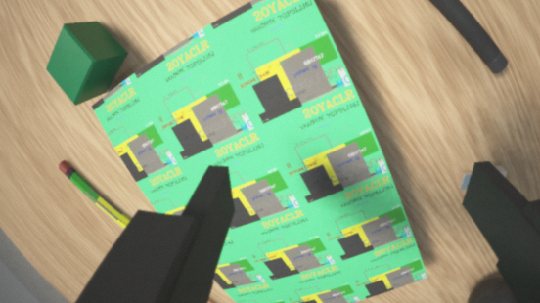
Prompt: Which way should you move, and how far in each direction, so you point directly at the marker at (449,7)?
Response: 5.7 centimetres to the right, then 7.1 centimetres up

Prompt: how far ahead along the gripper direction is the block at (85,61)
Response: around 3.9 centimetres

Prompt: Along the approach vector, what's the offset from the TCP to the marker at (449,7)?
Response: around 5.7 centimetres

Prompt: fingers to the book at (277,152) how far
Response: around 5.7 centimetres

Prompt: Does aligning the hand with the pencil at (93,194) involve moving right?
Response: no

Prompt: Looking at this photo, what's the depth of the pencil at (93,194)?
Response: around 19.0 centimetres

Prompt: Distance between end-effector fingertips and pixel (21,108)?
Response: around 29.3 centimetres

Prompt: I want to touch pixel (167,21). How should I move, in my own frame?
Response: 10.2 centimetres to the left, then 6.1 centimetres up, then 7.4 centimetres forward

